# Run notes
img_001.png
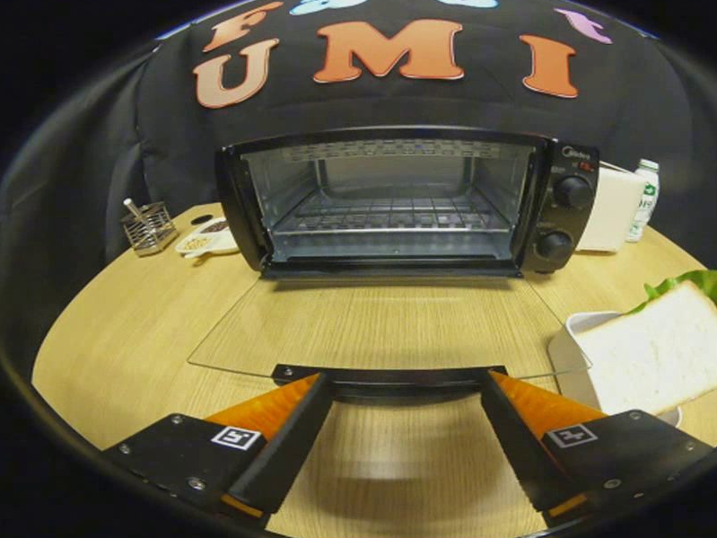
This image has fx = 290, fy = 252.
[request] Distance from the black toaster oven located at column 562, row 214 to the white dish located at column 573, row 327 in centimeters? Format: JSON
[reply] {"result_cm": 12.7}
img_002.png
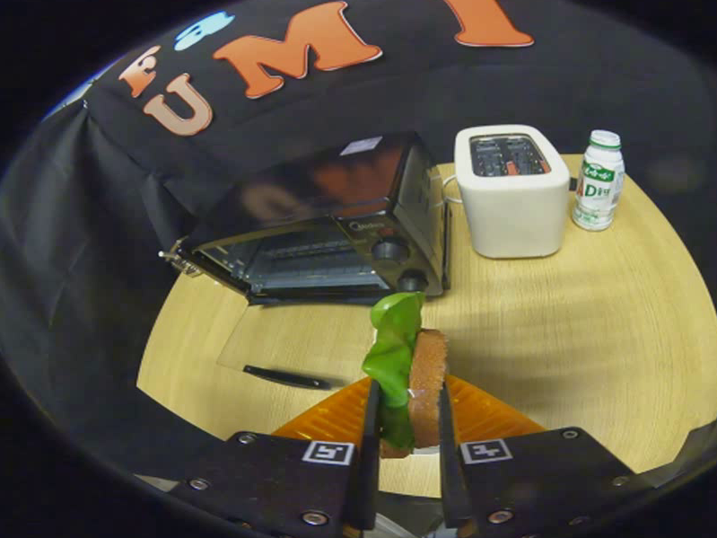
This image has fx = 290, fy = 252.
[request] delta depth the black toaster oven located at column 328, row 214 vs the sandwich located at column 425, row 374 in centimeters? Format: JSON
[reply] {"result_cm": 14.0}
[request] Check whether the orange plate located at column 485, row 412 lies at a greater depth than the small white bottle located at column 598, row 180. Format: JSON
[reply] {"result": false}
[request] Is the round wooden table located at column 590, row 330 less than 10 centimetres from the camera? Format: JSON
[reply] {"result": false}
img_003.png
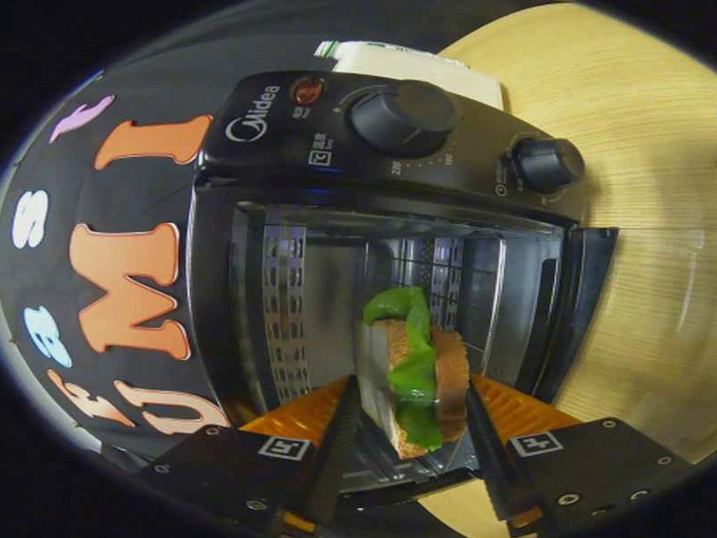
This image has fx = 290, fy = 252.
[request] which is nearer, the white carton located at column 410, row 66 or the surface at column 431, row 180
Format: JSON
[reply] {"result": "surface at column 431, row 180"}
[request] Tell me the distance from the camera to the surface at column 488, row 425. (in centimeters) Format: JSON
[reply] {"result_cm": 8.3}
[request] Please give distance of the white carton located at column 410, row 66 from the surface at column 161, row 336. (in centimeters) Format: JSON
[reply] {"result_cm": 65.1}
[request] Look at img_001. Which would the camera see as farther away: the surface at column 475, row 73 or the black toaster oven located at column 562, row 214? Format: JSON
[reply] {"result": "surface at column 475, row 73"}
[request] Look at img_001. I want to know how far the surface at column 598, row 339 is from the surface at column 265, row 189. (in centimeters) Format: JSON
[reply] {"result_cm": 35.3}
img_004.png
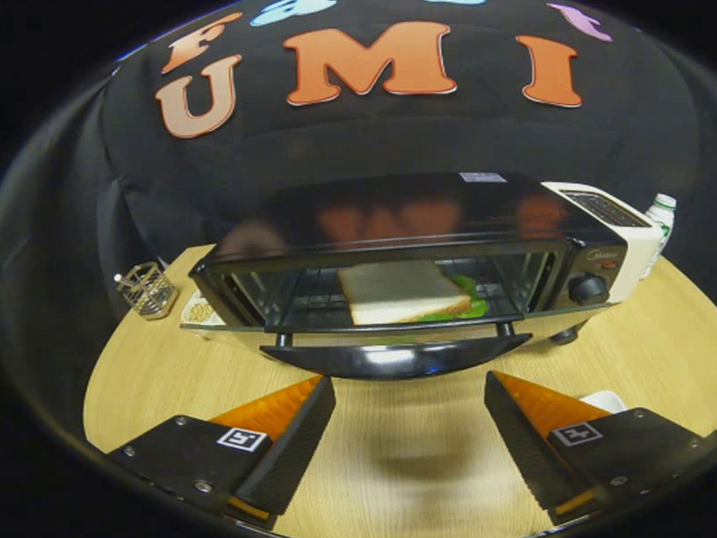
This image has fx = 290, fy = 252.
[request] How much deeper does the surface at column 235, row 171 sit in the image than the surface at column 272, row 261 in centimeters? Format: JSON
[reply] {"result_cm": 45.7}
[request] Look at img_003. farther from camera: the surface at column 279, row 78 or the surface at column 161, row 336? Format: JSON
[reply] {"result": "surface at column 161, row 336"}
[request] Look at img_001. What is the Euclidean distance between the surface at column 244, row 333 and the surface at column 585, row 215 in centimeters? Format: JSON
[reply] {"result_cm": 37.4}
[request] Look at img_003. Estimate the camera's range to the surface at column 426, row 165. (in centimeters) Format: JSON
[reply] {"result_cm": 11.8}
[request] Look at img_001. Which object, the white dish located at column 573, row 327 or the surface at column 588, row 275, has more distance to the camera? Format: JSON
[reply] {"result": "surface at column 588, row 275"}
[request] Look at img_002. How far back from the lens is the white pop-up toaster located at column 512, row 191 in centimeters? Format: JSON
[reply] {"result_cm": 28.5}
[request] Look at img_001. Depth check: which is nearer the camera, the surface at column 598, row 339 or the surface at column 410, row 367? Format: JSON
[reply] {"result": "surface at column 598, row 339"}
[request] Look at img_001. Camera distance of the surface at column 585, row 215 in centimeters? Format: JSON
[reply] {"result_cm": 22.5}
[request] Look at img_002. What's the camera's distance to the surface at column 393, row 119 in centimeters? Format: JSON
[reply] {"result_cm": 60.7}
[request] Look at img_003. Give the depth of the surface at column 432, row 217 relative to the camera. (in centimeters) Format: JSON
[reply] {"result_cm": 13.4}
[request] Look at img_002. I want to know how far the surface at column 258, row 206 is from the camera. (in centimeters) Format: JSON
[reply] {"result_cm": 36.4}
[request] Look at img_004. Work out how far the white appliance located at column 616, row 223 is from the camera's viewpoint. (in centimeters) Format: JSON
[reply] {"result_cm": 25.7}
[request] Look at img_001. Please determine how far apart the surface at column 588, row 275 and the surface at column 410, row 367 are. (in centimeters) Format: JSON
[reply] {"result_cm": 30.8}
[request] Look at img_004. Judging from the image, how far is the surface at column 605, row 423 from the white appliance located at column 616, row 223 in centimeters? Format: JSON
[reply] {"result_cm": 33.8}
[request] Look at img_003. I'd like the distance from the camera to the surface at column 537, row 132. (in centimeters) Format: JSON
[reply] {"result_cm": 13.5}
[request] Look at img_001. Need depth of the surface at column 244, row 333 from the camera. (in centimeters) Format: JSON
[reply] {"result_cm": 28.2}
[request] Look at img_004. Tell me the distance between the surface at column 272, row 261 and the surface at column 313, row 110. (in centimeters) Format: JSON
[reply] {"result_cm": 52.4}
